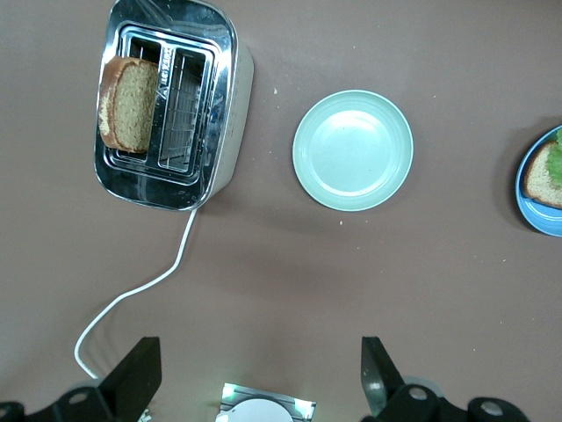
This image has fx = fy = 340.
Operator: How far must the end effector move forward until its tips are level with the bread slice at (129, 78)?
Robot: 21.9cm
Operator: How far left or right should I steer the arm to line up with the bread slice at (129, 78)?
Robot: 15.7cm to the left
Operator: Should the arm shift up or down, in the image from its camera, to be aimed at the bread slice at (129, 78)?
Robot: up
